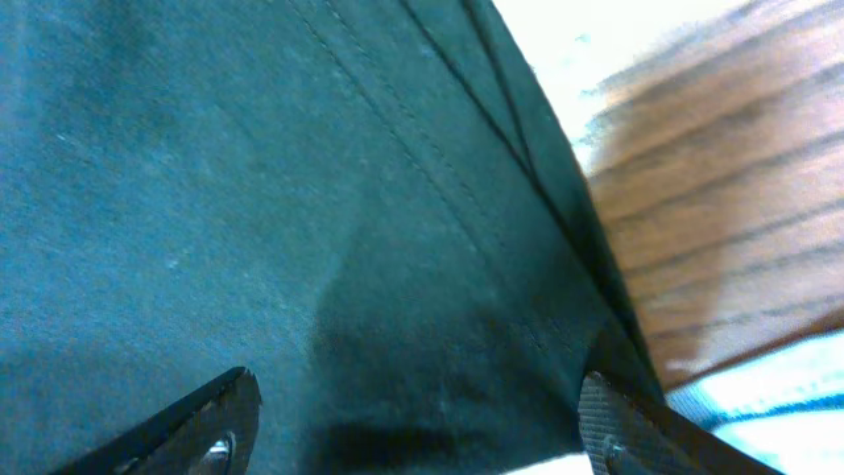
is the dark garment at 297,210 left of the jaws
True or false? True
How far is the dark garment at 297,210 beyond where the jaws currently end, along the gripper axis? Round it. 3 centimeters
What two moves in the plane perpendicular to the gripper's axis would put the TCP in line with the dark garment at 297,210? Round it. 3 centimeters to the left, 3 centimeters up
